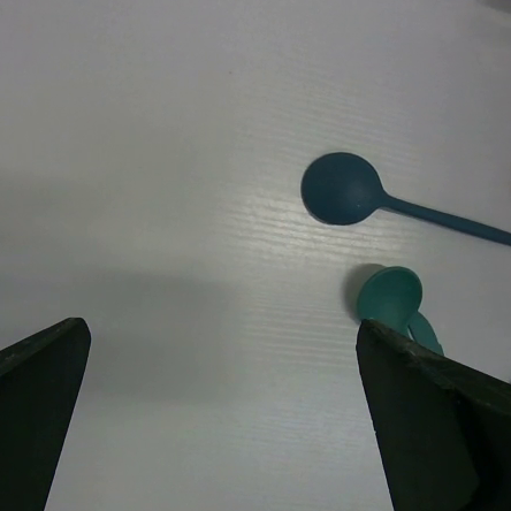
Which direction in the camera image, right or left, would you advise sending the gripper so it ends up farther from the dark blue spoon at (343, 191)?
Left

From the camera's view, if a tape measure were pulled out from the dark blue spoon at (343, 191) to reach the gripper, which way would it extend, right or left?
Left

